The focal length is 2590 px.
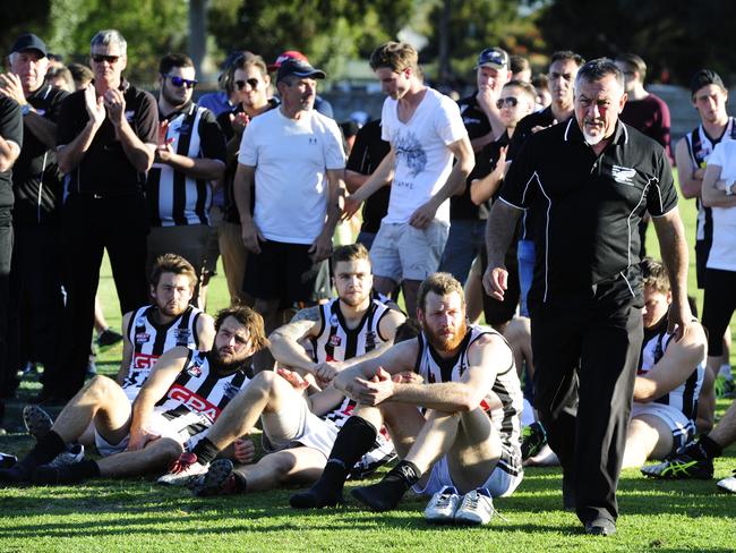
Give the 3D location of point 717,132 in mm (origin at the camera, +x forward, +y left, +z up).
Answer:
(18766, -2534, 1047)

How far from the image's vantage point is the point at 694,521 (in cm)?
1141

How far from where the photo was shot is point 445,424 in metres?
11.7

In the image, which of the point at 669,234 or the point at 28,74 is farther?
the point at 28,74

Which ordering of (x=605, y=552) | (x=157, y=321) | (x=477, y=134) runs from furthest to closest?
(x=477, y=134) → (x=157, y=321) → (x=605, y=552)

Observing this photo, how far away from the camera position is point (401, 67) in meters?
16.7

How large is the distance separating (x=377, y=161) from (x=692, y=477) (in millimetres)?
5876

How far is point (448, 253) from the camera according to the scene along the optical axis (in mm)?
18562

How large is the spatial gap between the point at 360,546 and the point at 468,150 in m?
6.80

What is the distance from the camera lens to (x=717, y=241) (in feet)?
55.1

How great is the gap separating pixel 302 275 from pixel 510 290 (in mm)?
1429

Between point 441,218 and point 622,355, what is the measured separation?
6409 mm

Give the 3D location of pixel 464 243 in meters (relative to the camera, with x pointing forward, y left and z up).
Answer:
(18.55, -0.69, 0.24)

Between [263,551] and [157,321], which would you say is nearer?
[263,551]

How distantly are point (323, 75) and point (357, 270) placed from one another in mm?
3141

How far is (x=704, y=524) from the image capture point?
1134cm

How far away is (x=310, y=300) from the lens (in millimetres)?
17578

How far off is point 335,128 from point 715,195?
2.75 metres

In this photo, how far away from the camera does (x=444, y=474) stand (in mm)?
12187

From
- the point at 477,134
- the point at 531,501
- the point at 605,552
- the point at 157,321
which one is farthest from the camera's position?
the point at 477,134

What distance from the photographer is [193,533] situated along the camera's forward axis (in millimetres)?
11000

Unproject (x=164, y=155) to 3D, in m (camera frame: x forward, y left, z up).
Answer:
(17.17, 1.35, 0.80)

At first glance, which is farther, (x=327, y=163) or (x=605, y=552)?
(x=327, y=163)
